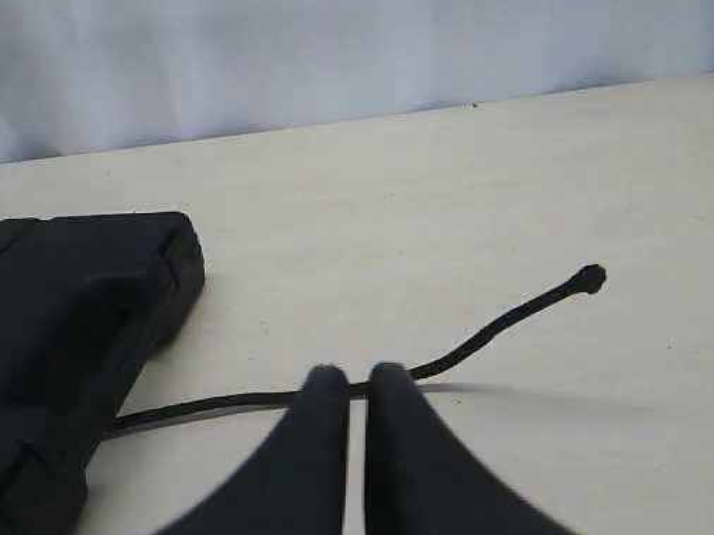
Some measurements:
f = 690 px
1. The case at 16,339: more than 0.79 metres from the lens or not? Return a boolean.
False
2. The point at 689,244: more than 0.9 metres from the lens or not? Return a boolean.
False
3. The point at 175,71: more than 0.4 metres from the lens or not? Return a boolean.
True
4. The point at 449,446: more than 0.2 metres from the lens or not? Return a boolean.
False
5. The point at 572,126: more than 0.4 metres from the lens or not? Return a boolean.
True
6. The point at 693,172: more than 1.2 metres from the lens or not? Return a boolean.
False
